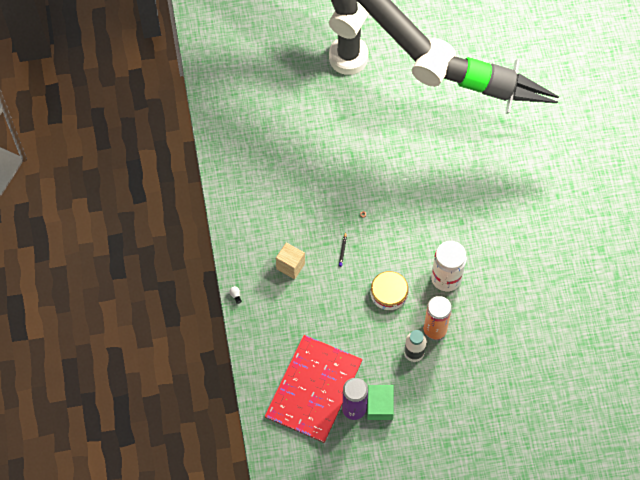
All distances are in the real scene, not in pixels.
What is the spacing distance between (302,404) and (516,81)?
2.797ft

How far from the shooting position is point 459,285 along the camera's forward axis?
11.150ft

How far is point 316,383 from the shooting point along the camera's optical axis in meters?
3.295

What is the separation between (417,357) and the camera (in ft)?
10.842

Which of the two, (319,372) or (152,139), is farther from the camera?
(152,139)

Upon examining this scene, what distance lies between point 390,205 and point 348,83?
343mm

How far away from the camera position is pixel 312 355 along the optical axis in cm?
332.2

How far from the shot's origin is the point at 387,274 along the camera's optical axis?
337.9 cm

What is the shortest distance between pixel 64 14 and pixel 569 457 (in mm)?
2366

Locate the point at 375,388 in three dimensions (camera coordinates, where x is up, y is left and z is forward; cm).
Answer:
(-32.4, -12.1, 326.2)

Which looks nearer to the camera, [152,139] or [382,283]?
[382,283]

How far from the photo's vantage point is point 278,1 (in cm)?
372.7

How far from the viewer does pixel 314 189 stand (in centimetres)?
350.8

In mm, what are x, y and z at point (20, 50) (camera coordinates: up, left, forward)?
(587, 927, 4634)

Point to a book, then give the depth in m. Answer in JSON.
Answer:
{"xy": [313, 388], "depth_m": 3.290}

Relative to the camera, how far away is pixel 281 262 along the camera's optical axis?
3368 millimetres

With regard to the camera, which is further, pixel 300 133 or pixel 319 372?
pixel 300 133

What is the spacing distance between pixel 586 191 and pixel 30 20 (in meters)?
1.876
